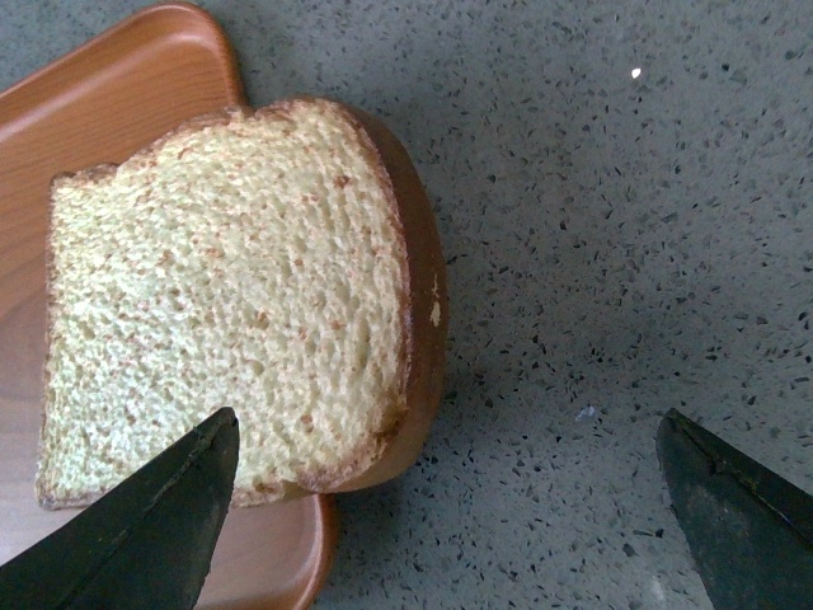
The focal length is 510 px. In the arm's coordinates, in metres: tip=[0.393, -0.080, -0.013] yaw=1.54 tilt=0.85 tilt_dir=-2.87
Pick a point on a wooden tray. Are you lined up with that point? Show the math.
Wooden tray: at (161, 69)
Where the gripper would land, going straight down: (486, 434)
Gap right in the picture ≈ -0.119 m
Gap up in the picture ≈ 0.138 m
Picture right, in the arm's axes = (cos(yaw), sin(yaw)) = (cos(1.54), sin(1.54)) = (0.031, 1.000)
Picture up, in the arm's axes = (-sin(yaw), cos(yaw)) = (-1.000, 0.031)
Move = gap right · picture right + gap up · picture up = -0.119 · (0.031, 1.000) + 0.138 · (-1.000, 0.031) = (-0.142, -0.115) m
Target = tip + move = (0.393, -0.080) + (-0.142, -0.115) = (0.251, -0.195) m
Distance to move = √((-0.142)² + (-0.115)²) = 0.183 m
Lined up (within 0.02 m)? 0.183 ≥ 0.02, so no
